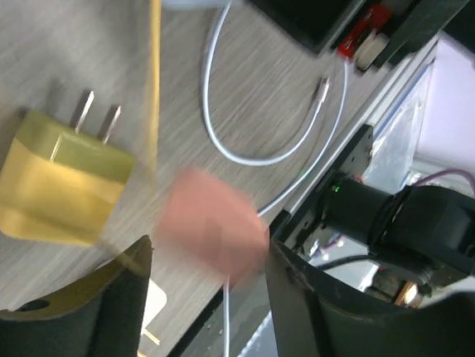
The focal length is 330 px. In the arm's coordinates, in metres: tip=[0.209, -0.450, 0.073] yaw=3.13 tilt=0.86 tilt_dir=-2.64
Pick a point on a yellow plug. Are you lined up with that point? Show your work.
Yellow plug: pixel (61, 183)
Spot straight below the gripper: (139, 199)
Offset right in the image ≈ -0.047 m
Offset up in the image ≈ 0.035 m
Image right, in the arm's axes = (cos(yaw), sin(yaw)) = (cos(3.13), sin(3.13)) = (-1.000, 0.012)
Image up, in the arm's axes = (-sin(yaw), cos(yaw)) = (-0.012, -1.000)
Move = offset right * image right + offset up * image up = -0.047 * (-1.000, 0.012) + 0.035 * (-0.012, -1.000) = (0.047, -0.036) m
Target = tip + move = (0.209, -0.450) + (0.047, -0.036) = (0.256, -0.486) m
Distance to move = sqrt(0.047^2 + (-0.036)^2) = 0.059 m
Lined up (within 0.02 m)? 0.059 >= 0.02, so no
